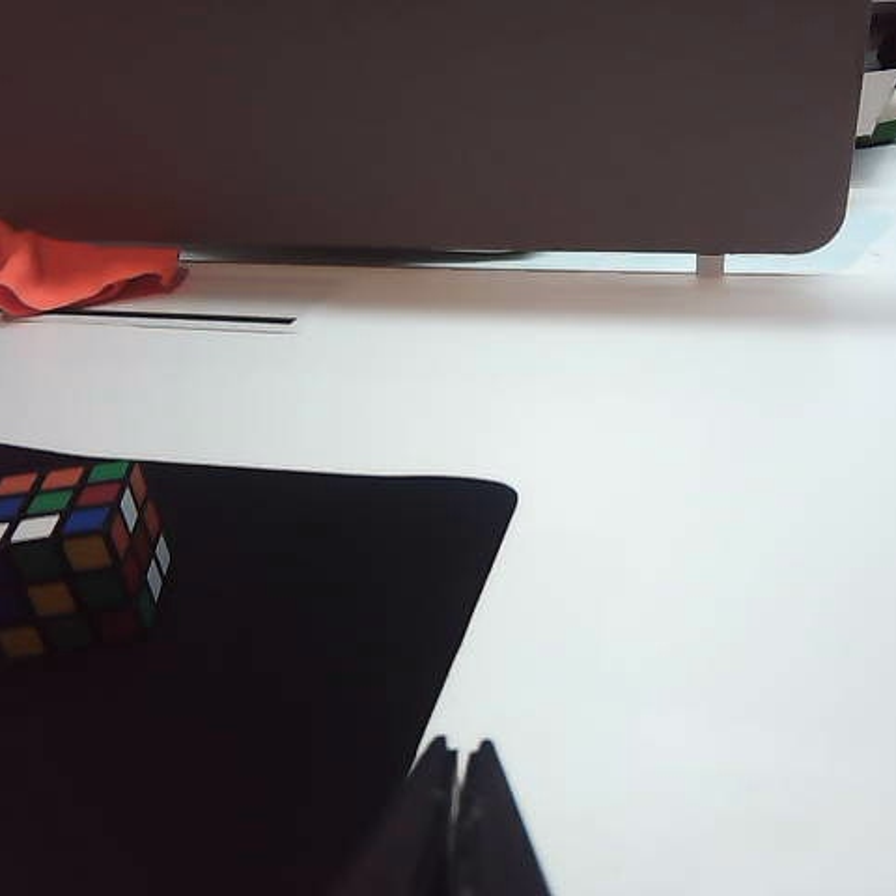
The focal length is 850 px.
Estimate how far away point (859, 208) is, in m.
0.871
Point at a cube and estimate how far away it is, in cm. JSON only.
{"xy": [64, 551], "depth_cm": 33.6}
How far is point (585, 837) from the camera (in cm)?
27.7
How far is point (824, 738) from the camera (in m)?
0.306
